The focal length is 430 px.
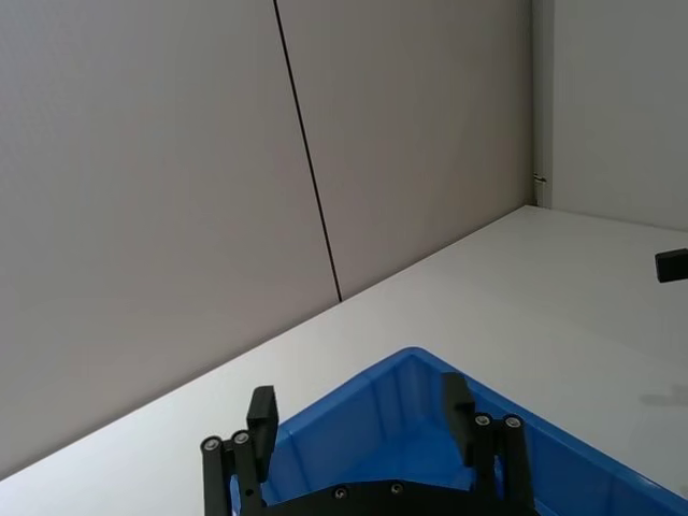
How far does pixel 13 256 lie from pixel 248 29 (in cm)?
31.0

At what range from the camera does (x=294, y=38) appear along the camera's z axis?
46.7 centimetres

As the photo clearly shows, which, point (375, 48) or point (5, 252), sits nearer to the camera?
point (5, 252)

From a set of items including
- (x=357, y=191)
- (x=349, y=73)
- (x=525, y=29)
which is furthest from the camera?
(x=525, y=29)

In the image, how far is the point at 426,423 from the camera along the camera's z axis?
0.365 metres

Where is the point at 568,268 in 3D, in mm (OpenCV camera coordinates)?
(298, 22, 564)

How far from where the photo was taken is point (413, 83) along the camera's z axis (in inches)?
22.54

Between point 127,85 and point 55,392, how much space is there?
30.3 centimetres

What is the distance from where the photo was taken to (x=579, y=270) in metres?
0.553

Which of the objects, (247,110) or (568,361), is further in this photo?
(247,110)

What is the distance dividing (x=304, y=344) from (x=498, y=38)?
1.755 ft

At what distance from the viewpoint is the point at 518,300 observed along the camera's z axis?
0.519 m

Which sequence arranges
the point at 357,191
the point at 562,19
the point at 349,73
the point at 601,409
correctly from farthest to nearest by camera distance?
the point at 562,19 > the point at 357,191 > the point at 349,73 > the point at 601,409

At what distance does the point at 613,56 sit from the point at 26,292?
75.1 cm

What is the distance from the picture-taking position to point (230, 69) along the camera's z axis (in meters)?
0.436

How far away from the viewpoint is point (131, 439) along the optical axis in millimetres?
412

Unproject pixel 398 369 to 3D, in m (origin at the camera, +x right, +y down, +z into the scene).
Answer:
(0.042, 0.095, 0.343)

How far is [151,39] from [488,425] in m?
0.421

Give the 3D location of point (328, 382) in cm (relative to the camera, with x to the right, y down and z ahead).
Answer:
(-1.8, 13.7, 44.5)

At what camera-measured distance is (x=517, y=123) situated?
2.344ft

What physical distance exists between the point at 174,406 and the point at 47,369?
12.4 cm

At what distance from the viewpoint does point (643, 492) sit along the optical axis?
0.716 feet

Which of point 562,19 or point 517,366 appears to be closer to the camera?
point 517,366
